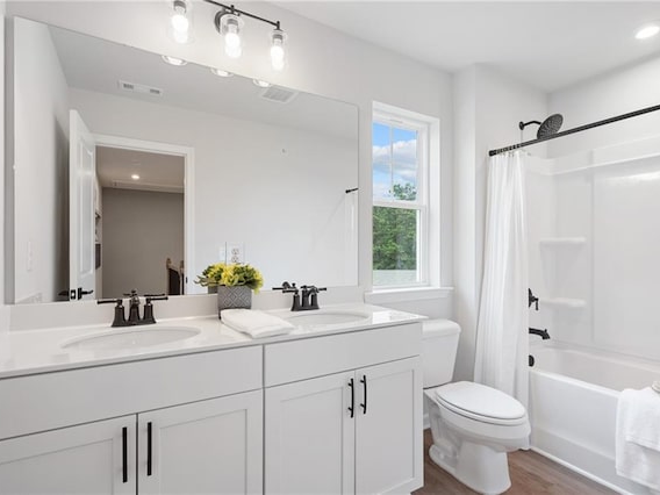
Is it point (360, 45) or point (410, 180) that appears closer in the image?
point (360, 45)

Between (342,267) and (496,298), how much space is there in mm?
1068

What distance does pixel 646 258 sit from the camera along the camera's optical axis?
2.37 metres

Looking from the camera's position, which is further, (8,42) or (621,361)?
(621,361)

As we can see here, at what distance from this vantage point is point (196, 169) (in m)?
1.74

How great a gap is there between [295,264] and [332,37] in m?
1.35

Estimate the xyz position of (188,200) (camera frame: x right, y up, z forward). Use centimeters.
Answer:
(-67, 22, 172)

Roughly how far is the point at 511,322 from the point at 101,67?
8.42ft

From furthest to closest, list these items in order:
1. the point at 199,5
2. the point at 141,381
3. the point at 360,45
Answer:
the point at 360,45
the point at 199,5
the point at 141,381

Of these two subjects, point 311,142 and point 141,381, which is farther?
point 311,142

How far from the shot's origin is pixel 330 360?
1423 millimetres

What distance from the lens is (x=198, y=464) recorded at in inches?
46.1

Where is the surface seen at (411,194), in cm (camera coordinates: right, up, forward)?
(61, 39, 259)

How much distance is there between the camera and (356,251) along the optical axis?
7.09 ft

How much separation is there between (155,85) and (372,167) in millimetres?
1252

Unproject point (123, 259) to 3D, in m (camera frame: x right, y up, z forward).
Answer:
(-0.91, -0.05, 1.61)

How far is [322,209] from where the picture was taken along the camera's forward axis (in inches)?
81.7

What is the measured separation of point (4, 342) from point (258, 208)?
3.60 feet

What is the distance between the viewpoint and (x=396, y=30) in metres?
2.11

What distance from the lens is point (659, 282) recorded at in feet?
7.57

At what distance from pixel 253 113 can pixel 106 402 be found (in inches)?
56.9

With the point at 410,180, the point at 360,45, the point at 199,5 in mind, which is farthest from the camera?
the point at 410,180

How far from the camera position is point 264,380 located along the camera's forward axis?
4.20ft
